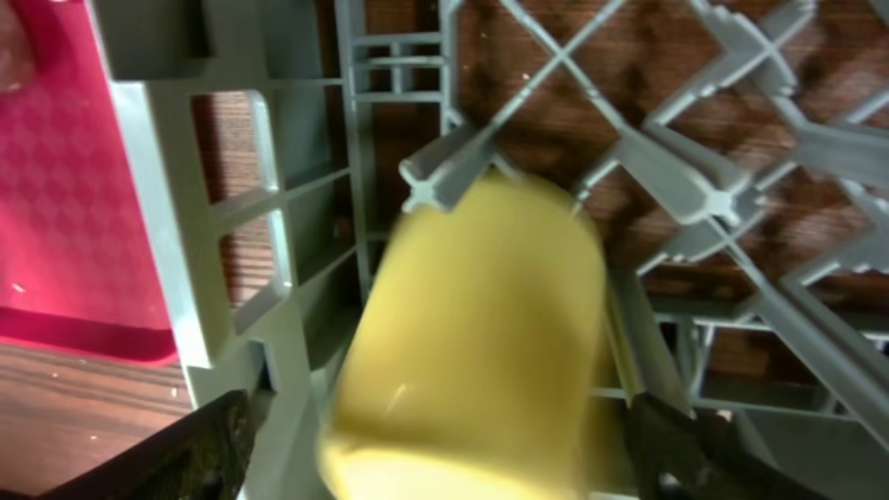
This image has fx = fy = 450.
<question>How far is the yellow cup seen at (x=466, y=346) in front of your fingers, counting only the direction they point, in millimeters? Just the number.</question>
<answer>18</answer>
